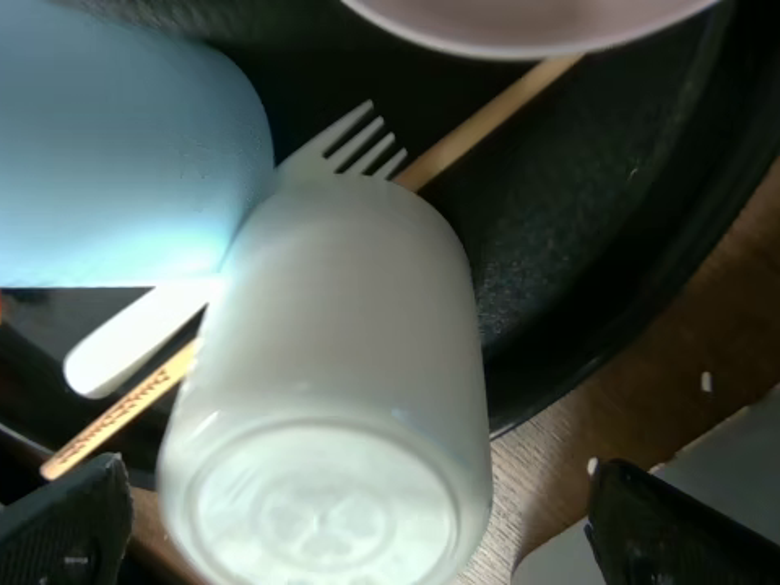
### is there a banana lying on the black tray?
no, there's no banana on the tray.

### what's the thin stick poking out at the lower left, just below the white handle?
it looks like a wooden chopstick with some markings printed on it.

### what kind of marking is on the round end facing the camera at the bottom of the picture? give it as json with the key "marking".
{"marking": "faint raised circular design"}

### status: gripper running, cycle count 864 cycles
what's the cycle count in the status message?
864 cycles

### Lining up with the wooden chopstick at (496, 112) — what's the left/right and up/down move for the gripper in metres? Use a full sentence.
The sideways and vertical offset from the gripper's axis to the wooden chopstick at (496, 112) is 0.036 meters to the right and 0.056 meters up.

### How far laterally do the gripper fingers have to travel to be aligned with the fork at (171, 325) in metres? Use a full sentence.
Centering the tool tip on the fork at (171, 325) calls for a sideways translation of 0.068 meters to the left.

